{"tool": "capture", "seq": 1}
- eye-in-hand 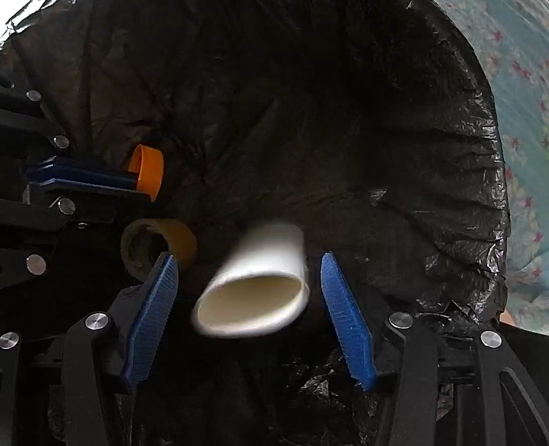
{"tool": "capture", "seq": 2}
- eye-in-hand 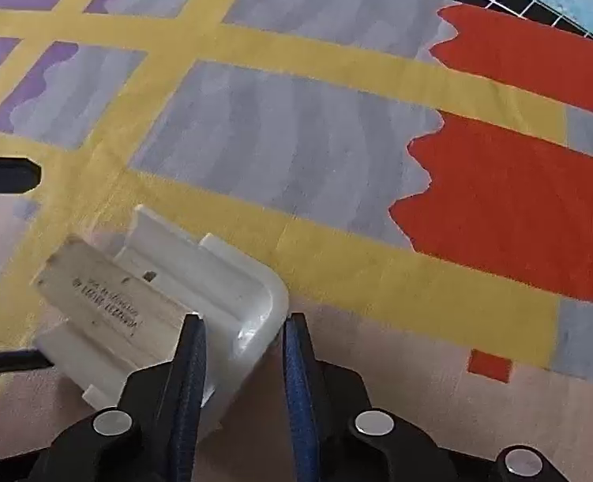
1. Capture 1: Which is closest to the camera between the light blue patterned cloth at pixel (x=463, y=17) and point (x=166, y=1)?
Point (x=166, y=1) is closest.
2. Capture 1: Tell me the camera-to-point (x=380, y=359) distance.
I'd say 7.1 centimetres.
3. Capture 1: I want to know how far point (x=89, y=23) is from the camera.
About 10.3 centimetres from the camera.
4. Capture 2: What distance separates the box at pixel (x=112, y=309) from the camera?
It's 13.2 centimetres away.
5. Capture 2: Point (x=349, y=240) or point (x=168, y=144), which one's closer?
point (x=349, y=240)
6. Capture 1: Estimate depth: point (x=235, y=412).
About 13.1 centimetres from the camera.
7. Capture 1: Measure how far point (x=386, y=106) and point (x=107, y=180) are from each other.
~12.8 centimetres
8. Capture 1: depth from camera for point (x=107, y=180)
11.8 centimetres from the camera.
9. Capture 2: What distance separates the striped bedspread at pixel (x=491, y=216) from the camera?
Estimated at 15.4 centimetres.
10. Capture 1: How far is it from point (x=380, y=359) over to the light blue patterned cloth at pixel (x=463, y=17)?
I'd say 35.3 centimetres.
